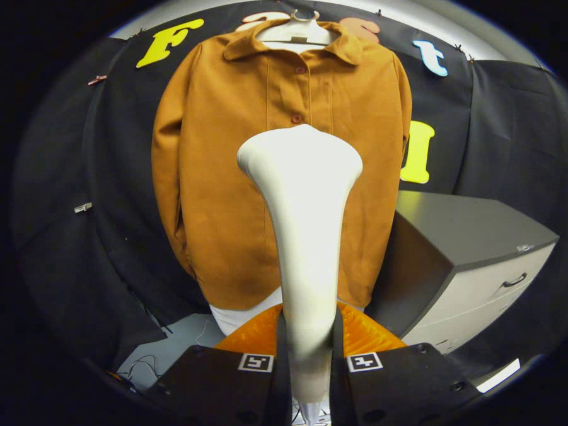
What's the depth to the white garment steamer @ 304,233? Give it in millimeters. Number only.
106
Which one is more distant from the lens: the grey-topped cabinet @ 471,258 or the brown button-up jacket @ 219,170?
brown button-up jacket
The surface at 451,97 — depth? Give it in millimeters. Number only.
580
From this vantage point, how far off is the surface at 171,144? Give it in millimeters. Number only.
268
